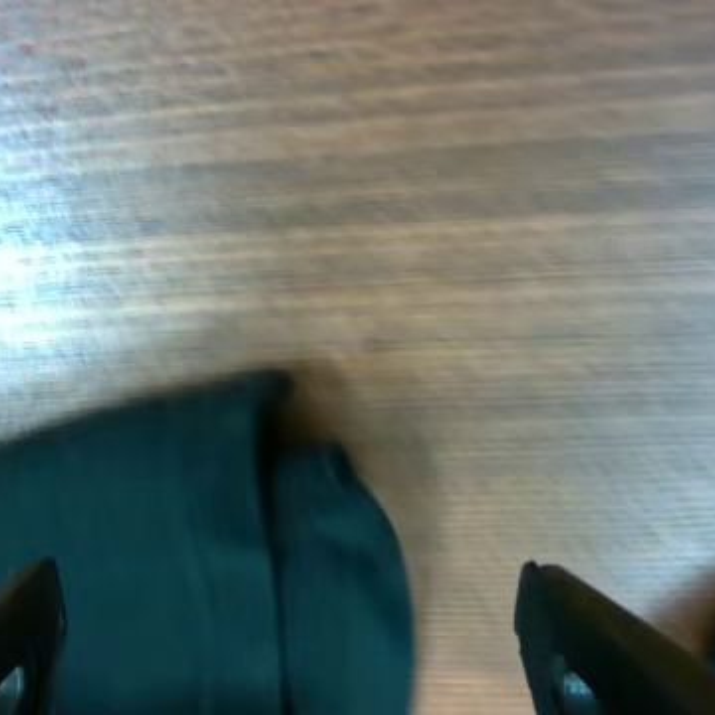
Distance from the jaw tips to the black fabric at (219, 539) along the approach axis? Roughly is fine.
Around 4 centimetres.
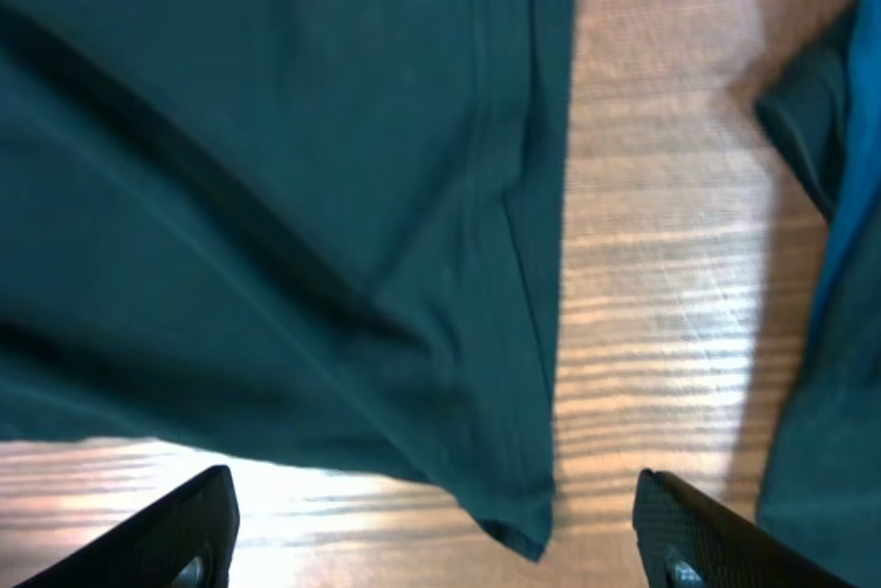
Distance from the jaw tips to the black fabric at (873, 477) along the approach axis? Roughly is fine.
Around 10 centimetres.
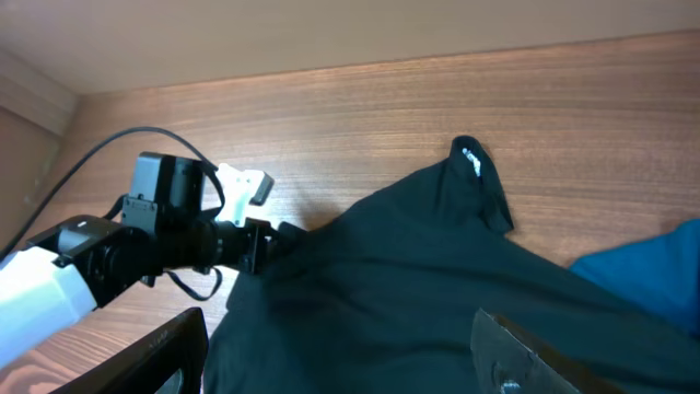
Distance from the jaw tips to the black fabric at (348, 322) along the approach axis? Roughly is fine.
Around 29 centimetres.
